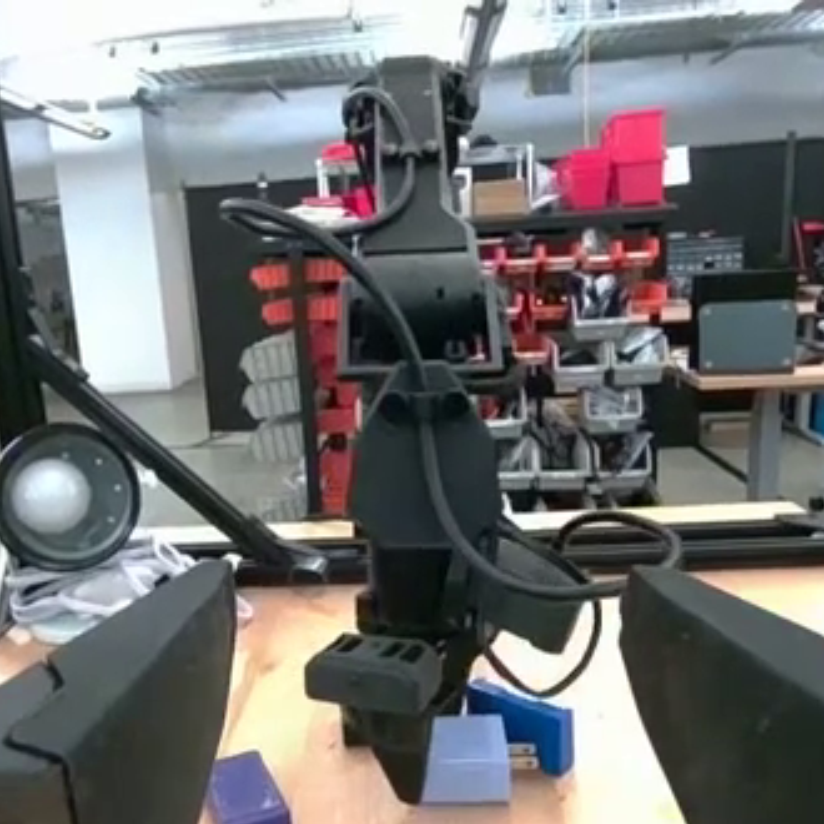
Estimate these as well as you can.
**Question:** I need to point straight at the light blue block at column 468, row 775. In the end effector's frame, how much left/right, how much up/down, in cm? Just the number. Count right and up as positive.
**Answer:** (5.3, -24.8)

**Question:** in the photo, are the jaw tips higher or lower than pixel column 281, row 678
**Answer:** higher

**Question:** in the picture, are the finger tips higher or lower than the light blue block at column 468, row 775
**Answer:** higher

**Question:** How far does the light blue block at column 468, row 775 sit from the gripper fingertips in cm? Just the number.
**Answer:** 34.6

